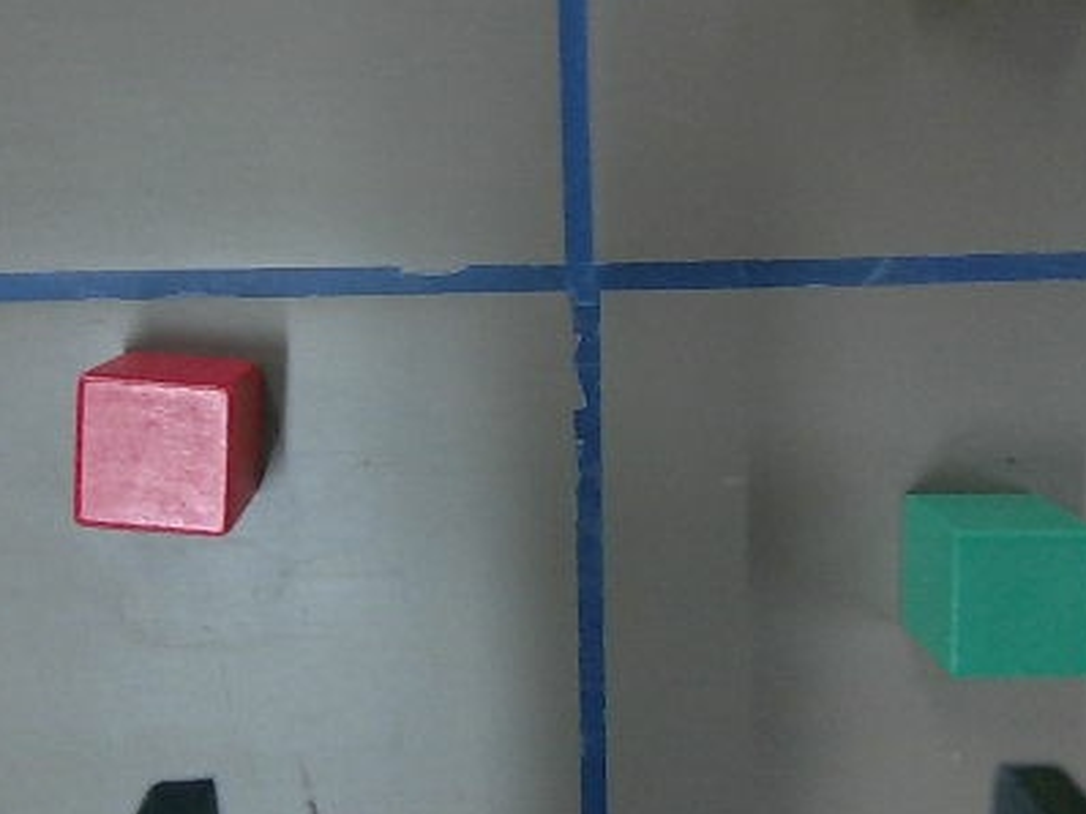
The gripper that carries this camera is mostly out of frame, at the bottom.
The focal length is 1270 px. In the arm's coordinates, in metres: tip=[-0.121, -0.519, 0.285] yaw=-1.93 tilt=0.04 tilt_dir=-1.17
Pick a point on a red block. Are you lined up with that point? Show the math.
Red block: pixel (173, 424)
Going straight down, the gripper lands at: (516, 440)
Offset right in the picture ≈ -0.109 m
Offset up in the picture ≈ 0.016 m
Picture right, in the arm's axes = (cos(yaw), sin(yaw)) = (cos(-1.93), sin(-1.93)) = (-0.352, -0.936)
Picture up, in the arm's axes = (-sin(yaw), cos(yaw)) = (0.936, -0.352)
Move = offset right × picture right + offset up × picture up = -0.109 × (-0.352, -0.936) + 0.016 × (0.936, -0.352) = (0.053, 0.096) m
New position = tip + move = (-0.121, -0.519) + (0.053, 0.096) = (-0.068, -0.423) m
Length of the move = √(0.053² + 0.096²) = 0.110 m
Lined up (within 0.02 m)? 0.110 ≥ 0.02, so no
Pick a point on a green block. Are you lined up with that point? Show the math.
Green block: pixel (1002, 572)
Going straight down, the gripper lands at: (516, 440)
Offset right in the picture ≈ 0.153 m
Offset up in the picture ≈ -0.039 m
Picture right, in the arm's axes = (cos(yaw), sin(yaw)) = (cos(-1.93), sin(-1.93)) = (-0.352, -0.936)
Picture up, in the arm's axes = (-sin(yaw), cos(yaw)) = (0.936, -0.352)
Move = offset right × picture right + offset up × picture up = 0.153 × (-0.352, -0.936) + (-0.039) × (0.936, -0.352) = (-0.090, -0.129) m
New position = tip + move = (-0.121, -0.519) + (-0.090, -0.129) = (-0.211, -0.648) m
Length of the move = √((-0.090)² + (-0.129)²) = 0.157 m
Lined up (within 0.02 m)? 0.157 ≥ 0.02, so no
